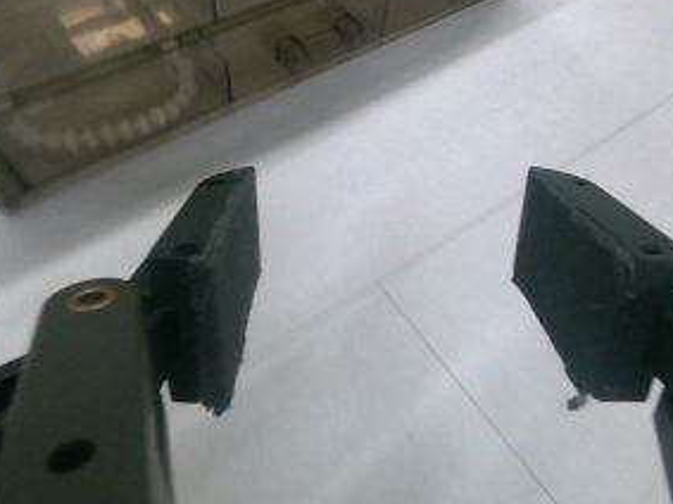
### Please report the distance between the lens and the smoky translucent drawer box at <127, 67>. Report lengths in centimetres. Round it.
15 centimetres

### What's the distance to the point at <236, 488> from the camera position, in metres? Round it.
0.13 metres

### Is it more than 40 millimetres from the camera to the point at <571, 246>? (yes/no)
yes

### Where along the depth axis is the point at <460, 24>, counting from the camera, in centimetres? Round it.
23 centimetres

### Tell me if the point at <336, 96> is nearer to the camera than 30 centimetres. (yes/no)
yes

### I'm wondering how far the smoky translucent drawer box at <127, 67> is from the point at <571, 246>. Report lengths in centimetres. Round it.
13 centimetres

